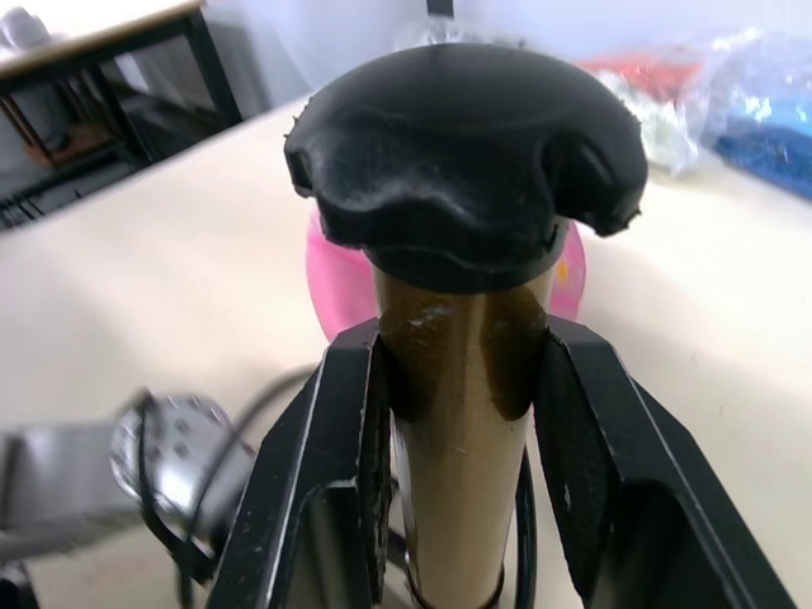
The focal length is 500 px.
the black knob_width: 4 cm
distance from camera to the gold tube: 7 cm
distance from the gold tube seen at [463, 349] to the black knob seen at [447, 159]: 3 cm
